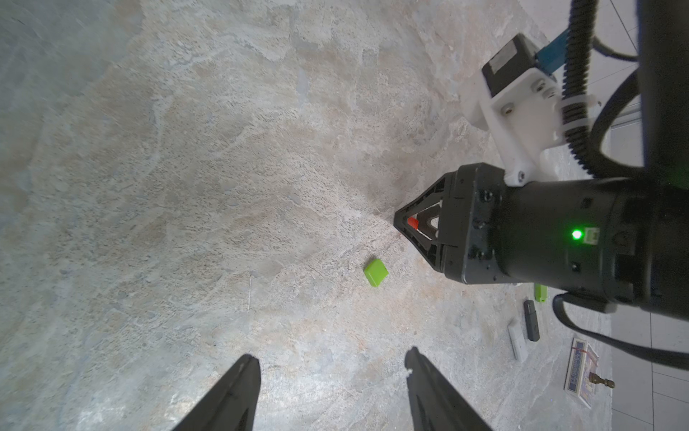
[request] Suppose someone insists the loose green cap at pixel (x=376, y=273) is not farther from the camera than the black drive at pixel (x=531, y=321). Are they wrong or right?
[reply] Right.
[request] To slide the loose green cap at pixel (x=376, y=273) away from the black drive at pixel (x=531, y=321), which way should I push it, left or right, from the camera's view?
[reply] Left.
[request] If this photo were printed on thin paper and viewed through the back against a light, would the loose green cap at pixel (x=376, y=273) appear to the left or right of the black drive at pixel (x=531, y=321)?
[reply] Right.
